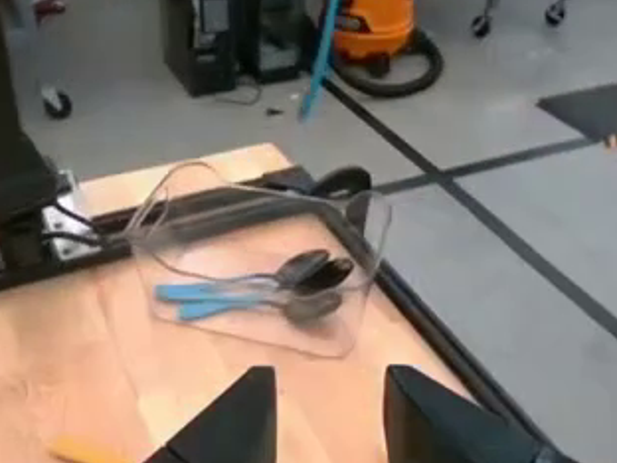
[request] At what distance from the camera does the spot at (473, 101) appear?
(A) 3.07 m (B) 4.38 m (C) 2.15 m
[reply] A
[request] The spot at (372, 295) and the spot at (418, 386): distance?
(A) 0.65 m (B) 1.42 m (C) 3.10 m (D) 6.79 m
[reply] A
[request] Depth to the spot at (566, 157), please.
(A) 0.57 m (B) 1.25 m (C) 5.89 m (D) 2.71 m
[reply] D
